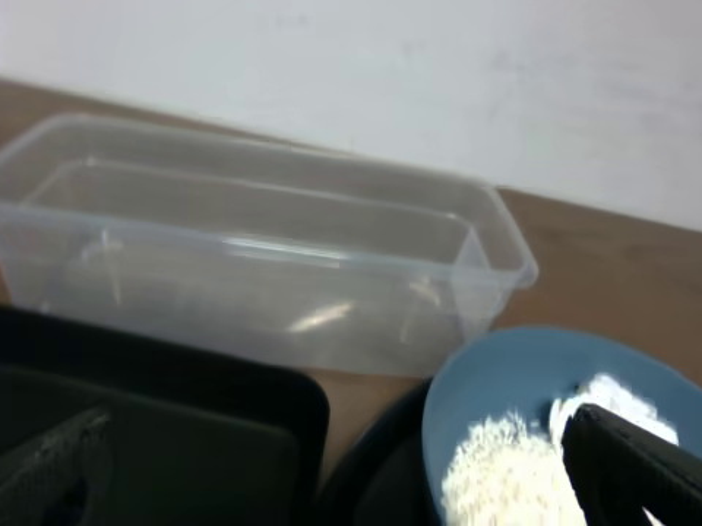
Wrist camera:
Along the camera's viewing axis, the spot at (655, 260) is 0.519 meters out.
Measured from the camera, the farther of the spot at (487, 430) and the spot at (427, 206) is the spot at (427, 206).
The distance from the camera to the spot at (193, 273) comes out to 0.261 meters.
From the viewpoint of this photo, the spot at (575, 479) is 0.093 meters away.
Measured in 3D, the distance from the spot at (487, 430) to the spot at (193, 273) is 0.195 meters.
